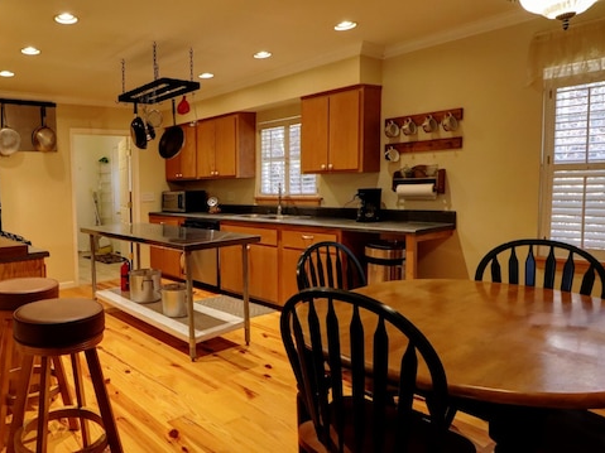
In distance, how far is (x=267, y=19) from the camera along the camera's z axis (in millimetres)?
3111

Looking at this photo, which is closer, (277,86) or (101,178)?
(277,86)

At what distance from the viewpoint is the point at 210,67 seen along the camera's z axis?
437 cm

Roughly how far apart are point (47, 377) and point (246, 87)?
12.7 ft

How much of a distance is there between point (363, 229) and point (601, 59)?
1831 mm

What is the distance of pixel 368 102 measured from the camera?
12.7ft

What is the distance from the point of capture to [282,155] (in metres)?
5.10

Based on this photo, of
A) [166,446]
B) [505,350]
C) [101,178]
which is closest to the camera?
[505,350]

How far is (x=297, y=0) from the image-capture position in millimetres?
2791

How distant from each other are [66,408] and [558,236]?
2.92 metres

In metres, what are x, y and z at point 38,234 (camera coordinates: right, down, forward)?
(-3.07, 0.09, 5.47)

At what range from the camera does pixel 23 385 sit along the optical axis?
171 centimetres

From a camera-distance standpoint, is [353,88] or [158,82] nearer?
[158,82]

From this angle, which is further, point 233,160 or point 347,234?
point 233,160

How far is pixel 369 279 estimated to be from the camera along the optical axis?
140 inches

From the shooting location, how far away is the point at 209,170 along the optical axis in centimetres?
563

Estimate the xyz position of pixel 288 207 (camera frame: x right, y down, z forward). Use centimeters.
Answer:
(-15, -21, 503)

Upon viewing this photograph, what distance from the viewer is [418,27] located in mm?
3319

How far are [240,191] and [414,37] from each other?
2.85 meters

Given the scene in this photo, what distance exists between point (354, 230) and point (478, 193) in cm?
95

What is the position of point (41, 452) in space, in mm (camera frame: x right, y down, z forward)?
(-927, 802, 1667)

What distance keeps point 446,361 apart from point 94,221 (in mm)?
8171

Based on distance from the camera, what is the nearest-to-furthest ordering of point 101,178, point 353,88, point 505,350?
point 505,350, point 353,88, point 101,178
